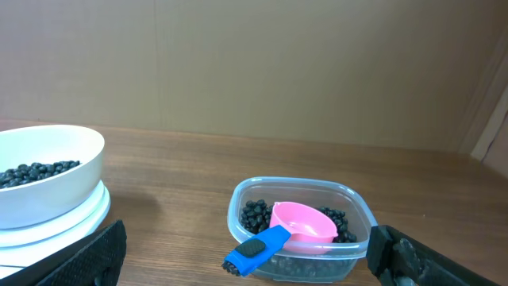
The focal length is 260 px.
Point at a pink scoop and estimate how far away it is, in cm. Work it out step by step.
Pixel: (320, 226)
Endpoints: (271, 217), (336, 229)
Apparent size = √((336 − 271)² + (229 − 217)²) = 66 px
Real size ≈ 7.7 cm
Distance = focal length × real size / apparent size = 260 × 7.7 / 66 = 30.3 cm
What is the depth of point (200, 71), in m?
0.580
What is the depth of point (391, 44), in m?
0.544
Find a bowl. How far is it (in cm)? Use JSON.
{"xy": [34, 202], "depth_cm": 25.9}
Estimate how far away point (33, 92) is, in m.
0.613
